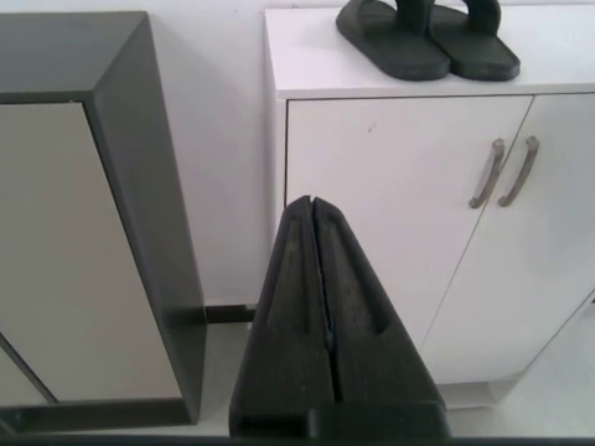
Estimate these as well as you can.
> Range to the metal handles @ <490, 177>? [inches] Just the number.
20.6
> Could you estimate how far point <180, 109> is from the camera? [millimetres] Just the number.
792
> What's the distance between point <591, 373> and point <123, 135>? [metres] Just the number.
1.286
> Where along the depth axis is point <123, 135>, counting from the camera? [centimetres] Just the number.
54.2
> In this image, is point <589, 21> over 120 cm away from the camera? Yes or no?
No
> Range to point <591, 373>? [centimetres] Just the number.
110.7
